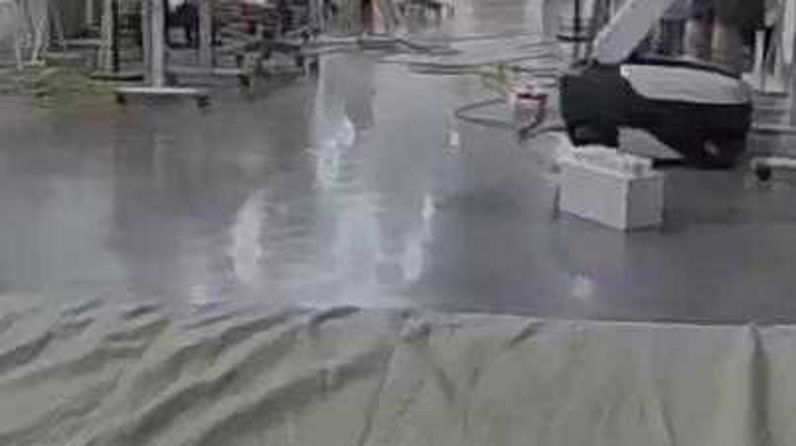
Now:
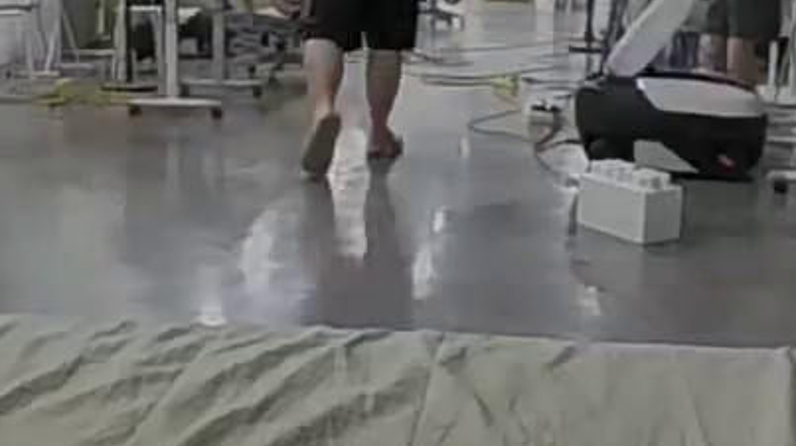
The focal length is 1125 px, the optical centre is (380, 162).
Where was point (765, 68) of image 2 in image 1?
[750, 55]
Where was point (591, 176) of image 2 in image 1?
[575, 163]
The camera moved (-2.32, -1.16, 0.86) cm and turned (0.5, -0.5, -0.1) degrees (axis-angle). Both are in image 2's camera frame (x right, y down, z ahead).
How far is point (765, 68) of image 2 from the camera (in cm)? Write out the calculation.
Match in image 1: (750, 55)
Lens distortion: too large to triangulate
Estimated depth ~ 452.1 cm
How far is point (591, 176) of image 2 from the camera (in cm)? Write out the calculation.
Match in image 1: (575, 163)
Lens distortion: small
Without the rotation = (575, 163) rotated by (-0.5, 0.5, 0.1) degrees = (585, 173)
Parallax in x = 585 - 591 = -6 px, too small to triangulate
Estimated depth ~ 336.0 cm
